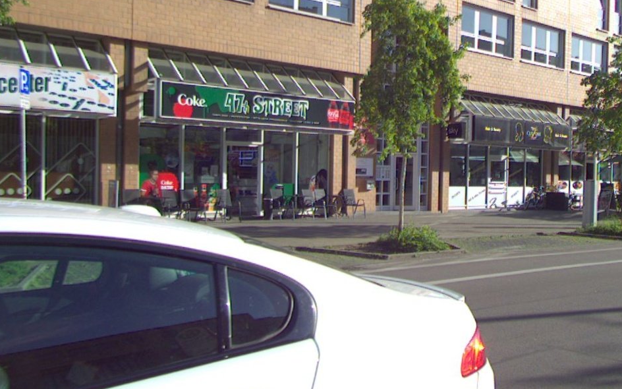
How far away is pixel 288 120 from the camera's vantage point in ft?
64.0

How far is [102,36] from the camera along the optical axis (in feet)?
57.0

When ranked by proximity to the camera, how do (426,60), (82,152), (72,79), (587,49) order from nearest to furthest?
(426,60)
(72,79)
(82,152)
(587,49)

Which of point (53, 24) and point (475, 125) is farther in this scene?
point (475, 125)

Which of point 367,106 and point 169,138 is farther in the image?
point 169,138

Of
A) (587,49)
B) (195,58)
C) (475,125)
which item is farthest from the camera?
(587,49)

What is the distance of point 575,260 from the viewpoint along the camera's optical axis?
43.7ft

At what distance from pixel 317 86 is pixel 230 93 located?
3.54 metres

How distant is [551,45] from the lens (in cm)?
2861

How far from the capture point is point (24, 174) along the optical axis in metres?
16.7

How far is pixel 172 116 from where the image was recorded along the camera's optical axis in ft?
57.6

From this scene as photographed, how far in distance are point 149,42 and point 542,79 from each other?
17547 millimetres

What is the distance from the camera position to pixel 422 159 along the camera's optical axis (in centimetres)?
2581

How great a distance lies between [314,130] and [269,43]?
2.89 metres

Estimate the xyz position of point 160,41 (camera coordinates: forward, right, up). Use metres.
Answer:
(17.65, -3.98, 3.93)

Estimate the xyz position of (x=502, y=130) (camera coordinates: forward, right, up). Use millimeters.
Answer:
(25672, 7674, 2488)

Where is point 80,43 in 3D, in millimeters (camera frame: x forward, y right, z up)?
(18577, -6352, 4032)

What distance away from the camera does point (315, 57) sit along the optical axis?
815 inches

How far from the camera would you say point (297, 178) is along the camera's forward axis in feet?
80.5

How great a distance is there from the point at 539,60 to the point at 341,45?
36.2 feet

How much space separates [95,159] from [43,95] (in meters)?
2.49

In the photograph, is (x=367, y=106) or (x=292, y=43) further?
(x=292, y=43)

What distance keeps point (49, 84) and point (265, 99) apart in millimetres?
5853
